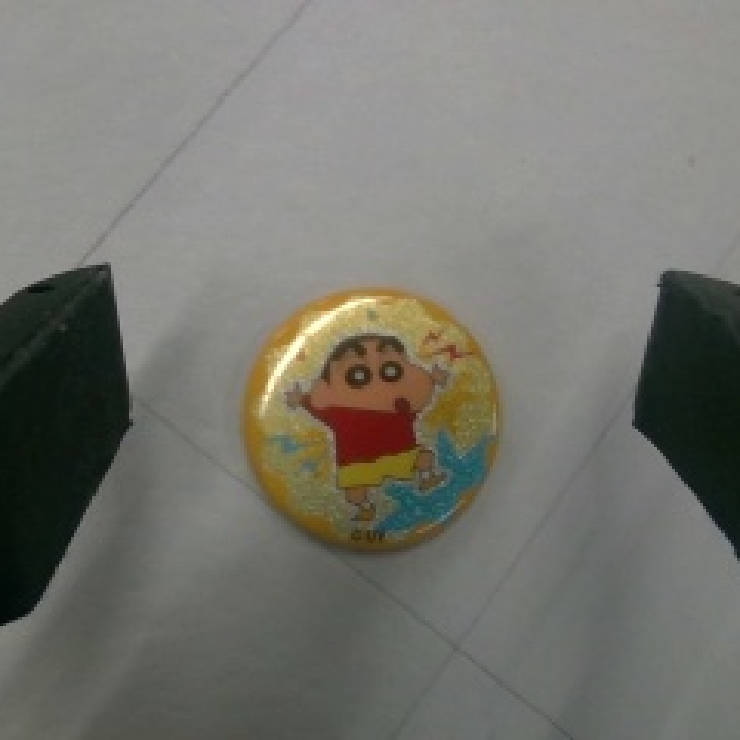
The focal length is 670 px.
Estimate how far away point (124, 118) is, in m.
0.121
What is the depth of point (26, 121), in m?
0.120
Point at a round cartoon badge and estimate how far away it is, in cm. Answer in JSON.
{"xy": [374, 393], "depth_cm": 11.2}
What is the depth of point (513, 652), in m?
0.115
